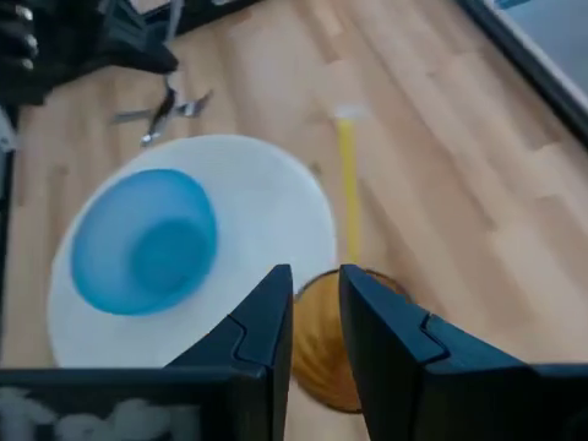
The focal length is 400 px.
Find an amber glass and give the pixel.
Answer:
(324, 360)

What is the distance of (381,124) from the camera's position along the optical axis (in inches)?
19.97

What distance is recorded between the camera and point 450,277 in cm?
40.5

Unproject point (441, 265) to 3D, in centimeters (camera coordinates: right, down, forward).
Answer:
(15.1, 4.6, 41.2)

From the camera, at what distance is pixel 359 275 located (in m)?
0.100

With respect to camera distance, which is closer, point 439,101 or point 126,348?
point 126,348

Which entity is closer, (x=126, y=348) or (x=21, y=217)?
(x=126, y=348)

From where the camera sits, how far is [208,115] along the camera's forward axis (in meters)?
0.578

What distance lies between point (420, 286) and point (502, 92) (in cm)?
27.1

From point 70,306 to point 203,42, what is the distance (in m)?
0.455

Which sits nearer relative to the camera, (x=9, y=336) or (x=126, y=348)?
(x=126, y=348)

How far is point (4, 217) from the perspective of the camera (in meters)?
0.573

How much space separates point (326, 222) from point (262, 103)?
21.5 cm

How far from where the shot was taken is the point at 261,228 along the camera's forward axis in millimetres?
474

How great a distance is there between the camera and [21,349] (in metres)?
0.469

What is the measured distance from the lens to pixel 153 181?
471 millimetres

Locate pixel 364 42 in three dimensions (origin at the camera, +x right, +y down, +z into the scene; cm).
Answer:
(10.2, -25.8, 57.7)

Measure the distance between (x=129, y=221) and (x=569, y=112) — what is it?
20.56 inches
